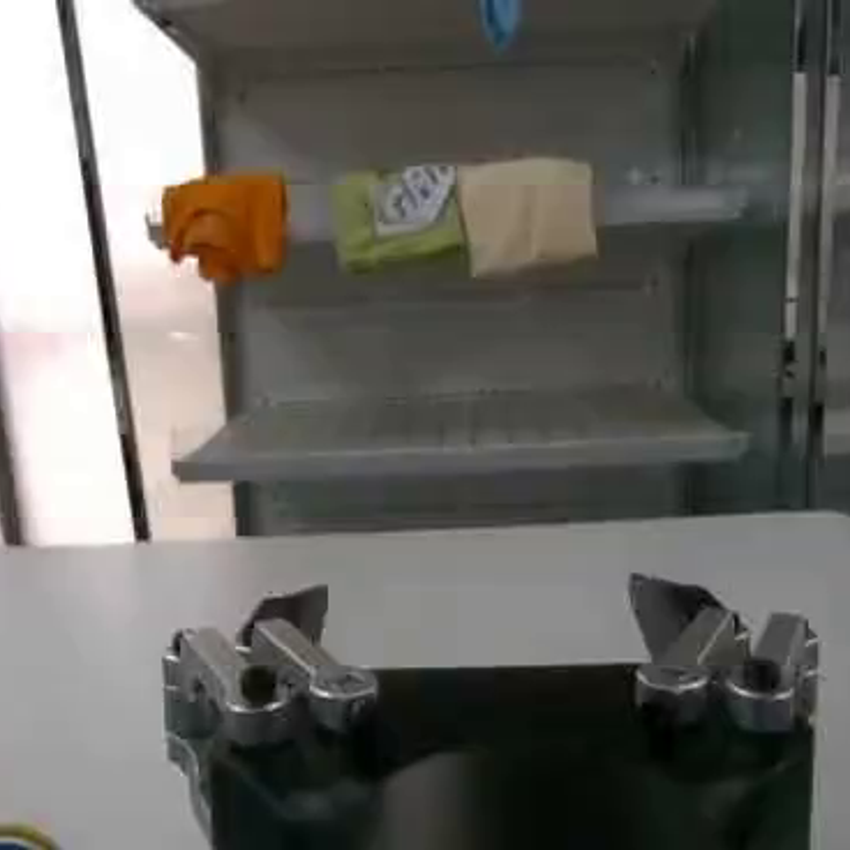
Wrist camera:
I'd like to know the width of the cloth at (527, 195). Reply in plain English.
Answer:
roughly 0.186 m
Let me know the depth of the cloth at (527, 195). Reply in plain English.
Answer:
Roughly 1.121 m from the viewpoint.
